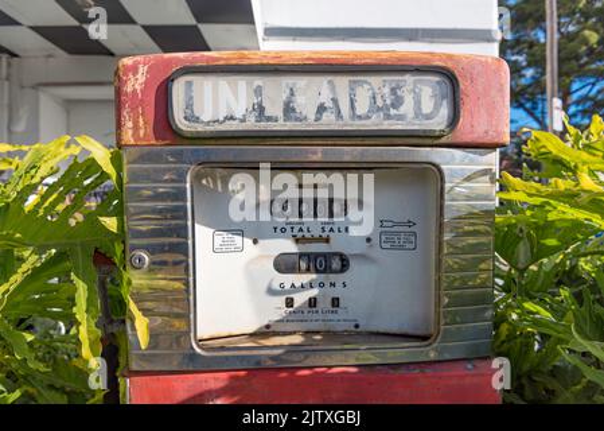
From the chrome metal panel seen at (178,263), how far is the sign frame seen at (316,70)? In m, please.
0.36 meters
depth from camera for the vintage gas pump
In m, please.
1.50 meters
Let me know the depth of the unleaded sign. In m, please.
1.39 meters
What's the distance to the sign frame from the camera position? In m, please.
1.39 meters
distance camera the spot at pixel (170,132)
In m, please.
1.38 meters
